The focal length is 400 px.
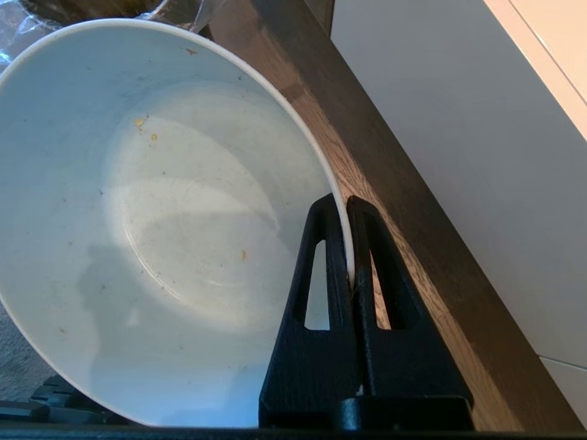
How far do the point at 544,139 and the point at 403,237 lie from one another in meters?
0.38

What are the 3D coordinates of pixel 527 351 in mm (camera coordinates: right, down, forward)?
(401, 226, 648)

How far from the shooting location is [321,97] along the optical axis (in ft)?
2.44

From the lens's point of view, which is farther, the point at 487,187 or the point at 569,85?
the point at 487,187

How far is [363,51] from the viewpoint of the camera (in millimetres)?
554

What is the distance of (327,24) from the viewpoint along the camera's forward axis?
61.1 centimetres

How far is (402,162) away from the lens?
715 millimetres

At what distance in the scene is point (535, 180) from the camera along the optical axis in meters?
0.36

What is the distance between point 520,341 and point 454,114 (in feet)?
1.47

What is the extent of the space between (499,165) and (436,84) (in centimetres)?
11.4

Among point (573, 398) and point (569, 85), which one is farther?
point (573, 398)

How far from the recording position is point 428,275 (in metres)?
0.68

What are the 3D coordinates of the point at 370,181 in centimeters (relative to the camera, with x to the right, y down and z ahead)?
(14.1, -7.0, 71.0)

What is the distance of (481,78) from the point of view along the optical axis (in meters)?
0.36

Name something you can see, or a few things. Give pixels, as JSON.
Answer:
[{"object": "dish", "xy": [121, 225]}]

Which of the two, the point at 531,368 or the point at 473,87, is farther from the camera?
the point at 531,368

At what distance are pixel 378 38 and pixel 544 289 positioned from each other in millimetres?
367

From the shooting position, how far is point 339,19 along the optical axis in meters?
0.57
